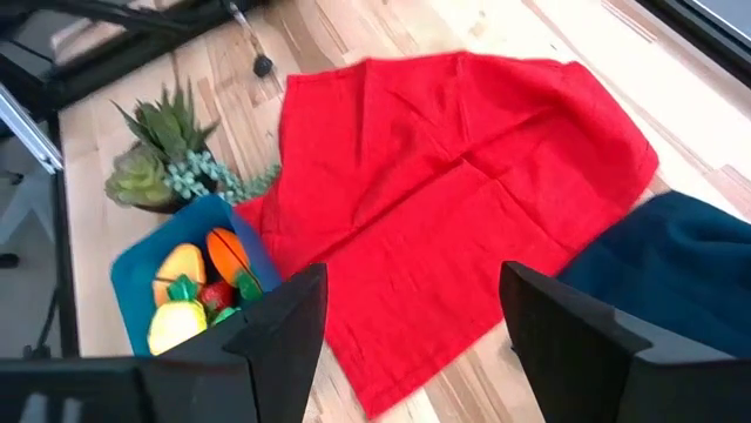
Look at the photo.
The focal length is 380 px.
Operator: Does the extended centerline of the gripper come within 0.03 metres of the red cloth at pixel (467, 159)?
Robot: No.
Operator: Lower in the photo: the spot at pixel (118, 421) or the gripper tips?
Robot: In the photo, the spot at pixel (118, 421) appears lower than the gripper tips.
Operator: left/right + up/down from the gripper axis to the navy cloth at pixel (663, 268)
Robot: The alignment correction needed for the navy cloth at pixel (663, 268) in the gripper's own frame is 212 millimetres right and 92 millimetres down.
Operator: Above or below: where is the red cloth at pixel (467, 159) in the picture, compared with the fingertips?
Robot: In the picture, the red cloth at pixel (467, 159) is above the fingertips.
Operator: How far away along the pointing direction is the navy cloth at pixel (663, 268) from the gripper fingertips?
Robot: That'd be 170 millimetres.
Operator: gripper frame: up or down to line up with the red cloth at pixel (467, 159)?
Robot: In the gripper's own frame, pointing straight at the red cloth at pixel (467, 159) requires the gripper to move down.
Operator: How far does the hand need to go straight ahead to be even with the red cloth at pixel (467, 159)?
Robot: Still 287 millimetres.
